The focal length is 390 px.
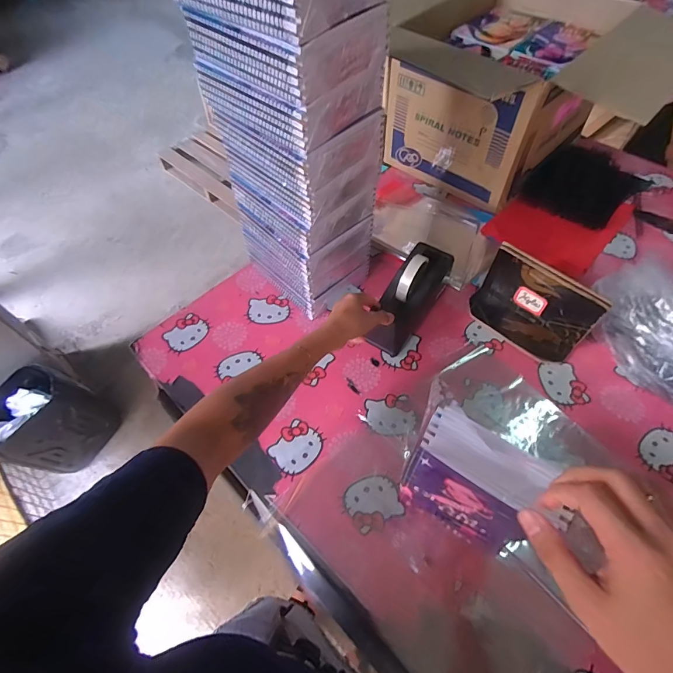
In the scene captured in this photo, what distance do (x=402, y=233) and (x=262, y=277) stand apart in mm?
541

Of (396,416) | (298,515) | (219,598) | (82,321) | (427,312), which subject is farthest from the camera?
(82,321)

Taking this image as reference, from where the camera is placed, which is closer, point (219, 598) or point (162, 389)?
point (162, 389)

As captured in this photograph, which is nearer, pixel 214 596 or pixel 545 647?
pixel 545 647

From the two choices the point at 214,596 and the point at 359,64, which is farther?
the point at 214,596

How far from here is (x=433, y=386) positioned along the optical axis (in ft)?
2.213

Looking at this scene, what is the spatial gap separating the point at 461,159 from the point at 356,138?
0.445 metres

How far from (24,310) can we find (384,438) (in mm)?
2254

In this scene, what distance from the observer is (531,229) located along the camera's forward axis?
2.900 feet

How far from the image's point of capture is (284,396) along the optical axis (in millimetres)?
495

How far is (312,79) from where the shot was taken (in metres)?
0.426

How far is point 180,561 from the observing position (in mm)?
1302

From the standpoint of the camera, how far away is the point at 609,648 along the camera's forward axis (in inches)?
9.20

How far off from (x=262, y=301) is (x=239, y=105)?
0.368 m

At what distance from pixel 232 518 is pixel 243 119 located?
124.4 cm

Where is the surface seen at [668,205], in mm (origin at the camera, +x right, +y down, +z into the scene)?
(780, -308, 918)

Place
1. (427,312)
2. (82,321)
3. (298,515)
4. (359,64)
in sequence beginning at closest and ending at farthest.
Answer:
(359,64), (298,515), (427,312), (82,321)

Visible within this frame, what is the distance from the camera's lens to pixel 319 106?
1.501 ft

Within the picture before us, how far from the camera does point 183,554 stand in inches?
51.44

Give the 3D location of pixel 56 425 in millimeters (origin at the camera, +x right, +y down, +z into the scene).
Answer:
(-934, 296, 1306)

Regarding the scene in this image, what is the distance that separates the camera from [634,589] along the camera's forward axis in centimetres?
23.0

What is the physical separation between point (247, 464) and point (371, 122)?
1.734ft

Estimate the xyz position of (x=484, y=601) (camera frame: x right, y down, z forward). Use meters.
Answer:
(0.190, 0.342, 0.505)
